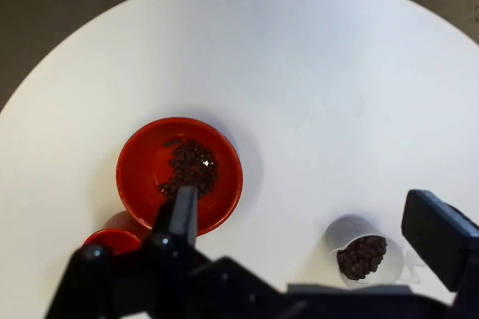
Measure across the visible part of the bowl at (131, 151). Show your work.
Actual size: about 16.4 cm
Edge pixels: (116, 168), (242, 181)
Size in pixels = sqrt((242 - 116)^2 + (181 - 168)^2) = 127 px
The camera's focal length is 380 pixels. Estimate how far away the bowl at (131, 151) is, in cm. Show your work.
Distance = focal length * actual size / size in pixels = 380 * 16.4 / 127 = 49.1 cm
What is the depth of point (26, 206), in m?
0.576
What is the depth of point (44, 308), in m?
0.612
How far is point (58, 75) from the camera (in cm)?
53.0
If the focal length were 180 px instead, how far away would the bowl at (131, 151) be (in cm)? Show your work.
Distance = focal length * actual size / size in pixels = 180 * 16.4 / 127 = 23.2 cm
